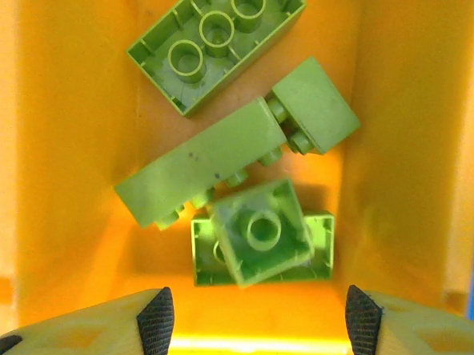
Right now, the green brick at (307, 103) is 7.1 cm from the gripper tips.
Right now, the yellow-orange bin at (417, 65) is 8.7 cm from the gripper tips.
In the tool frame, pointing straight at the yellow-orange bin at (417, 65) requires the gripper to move up.
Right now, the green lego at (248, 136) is 5.7 cm from the gripper tips.
